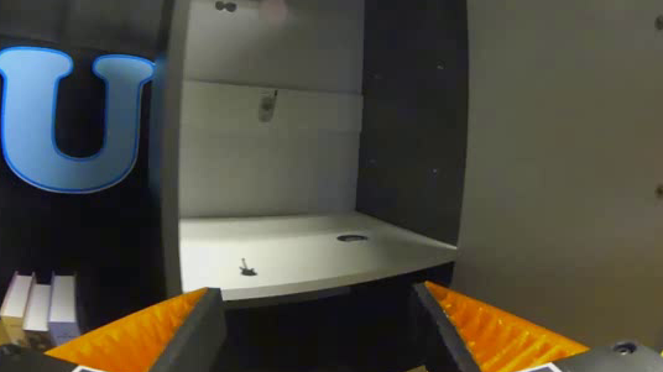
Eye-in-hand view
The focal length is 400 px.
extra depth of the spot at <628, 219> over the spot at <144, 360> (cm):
19.9
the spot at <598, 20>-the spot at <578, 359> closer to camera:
spot at <578, 359>
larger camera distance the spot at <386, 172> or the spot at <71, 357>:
spot at <386, 172>
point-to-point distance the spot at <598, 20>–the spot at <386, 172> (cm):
42.5
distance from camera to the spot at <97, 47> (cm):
60.8
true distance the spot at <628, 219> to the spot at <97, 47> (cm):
85.4
